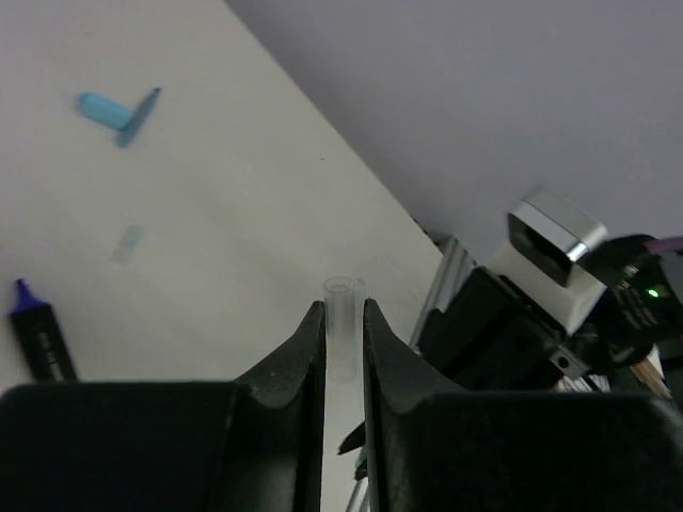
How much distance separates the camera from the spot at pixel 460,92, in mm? Its depth is about 668 mm.
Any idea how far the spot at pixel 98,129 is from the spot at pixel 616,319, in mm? Around 479 mm, point to point.
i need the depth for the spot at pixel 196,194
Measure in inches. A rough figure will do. Looks like 18 in.
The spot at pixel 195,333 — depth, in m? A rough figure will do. It's 0.40 m away.
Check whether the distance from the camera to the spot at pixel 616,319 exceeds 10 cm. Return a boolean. true
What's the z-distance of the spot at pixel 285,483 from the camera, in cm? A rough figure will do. Approximately 7 cm.
